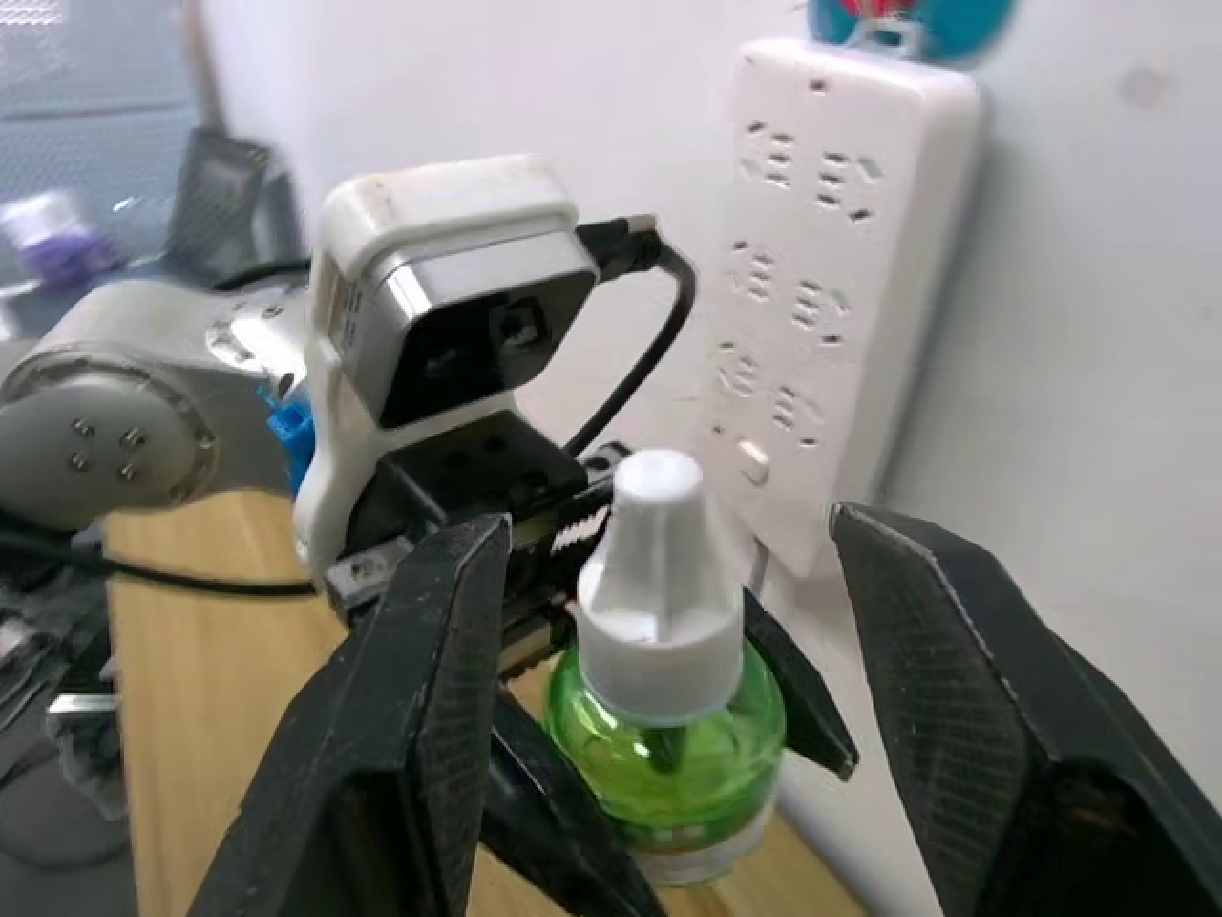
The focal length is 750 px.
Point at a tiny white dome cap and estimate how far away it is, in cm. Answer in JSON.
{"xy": [659, 600], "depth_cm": 11.7}
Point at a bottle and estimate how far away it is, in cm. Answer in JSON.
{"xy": [663, 702], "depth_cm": 12.1}
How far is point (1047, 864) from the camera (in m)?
0.061
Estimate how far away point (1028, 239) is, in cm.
22.1
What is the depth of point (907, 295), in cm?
22.5
